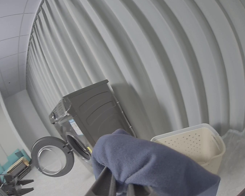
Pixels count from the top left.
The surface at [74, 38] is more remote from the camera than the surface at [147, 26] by 29.7 centimeters.
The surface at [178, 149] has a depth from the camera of 52.6 centimeters.
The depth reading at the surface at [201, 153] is 46.7 centimeters.
